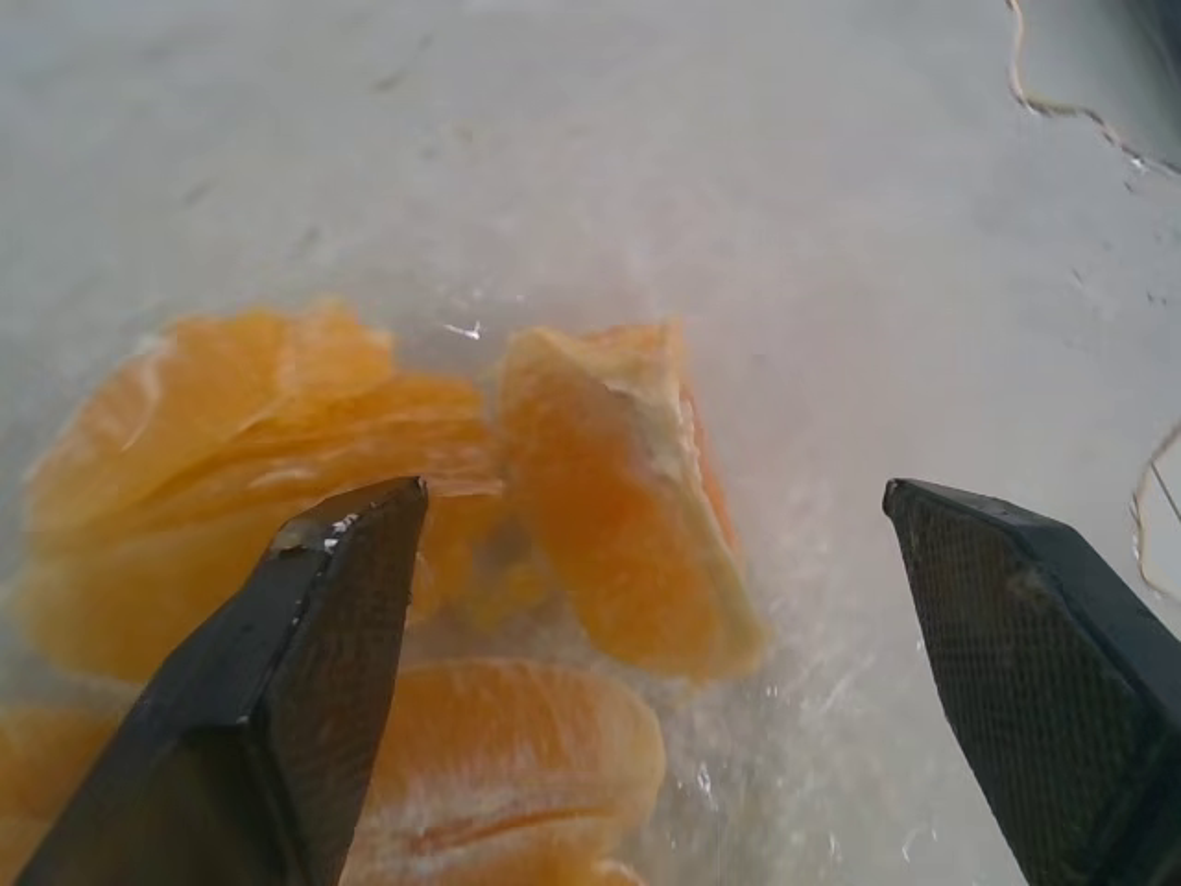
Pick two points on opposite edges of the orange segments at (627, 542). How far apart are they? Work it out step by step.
True size ≈ 5.5 cm
Edges: (567, 334), (666, 674)
Apparent size = √((666 - 567)² + (674 - 334)²) = 354 px
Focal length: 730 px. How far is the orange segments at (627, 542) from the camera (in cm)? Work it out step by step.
Depth = focal length × true size / apparent size = 730 × 5.5 / 354 = 11.3 cm
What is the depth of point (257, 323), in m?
0.103
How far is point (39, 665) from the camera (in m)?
0.089
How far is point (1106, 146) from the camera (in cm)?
23.8
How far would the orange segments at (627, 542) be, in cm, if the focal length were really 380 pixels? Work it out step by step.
Depth = focal length × true size / apparent size = 380 × 5.5 / 354 = 5.9 cm
